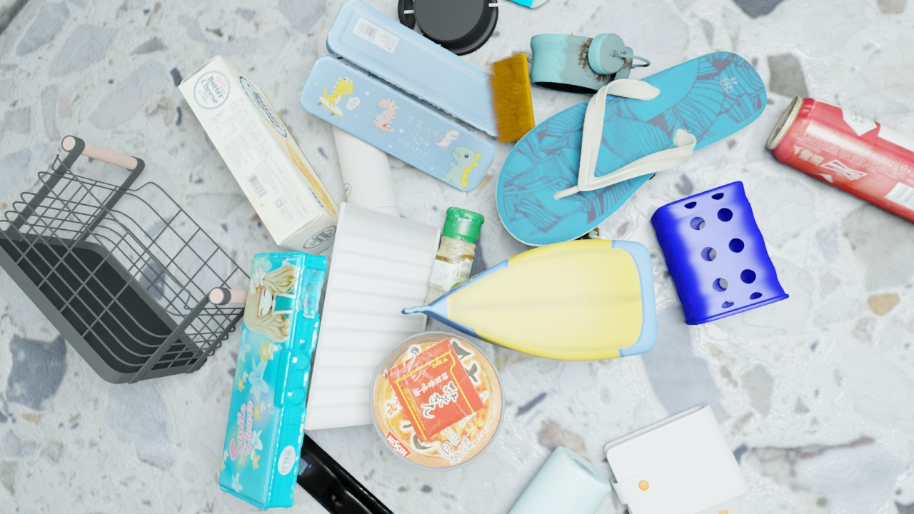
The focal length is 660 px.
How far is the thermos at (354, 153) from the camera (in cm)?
71.4
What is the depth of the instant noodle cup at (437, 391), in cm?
64.0
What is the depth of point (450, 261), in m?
0.667
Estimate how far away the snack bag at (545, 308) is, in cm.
59.6
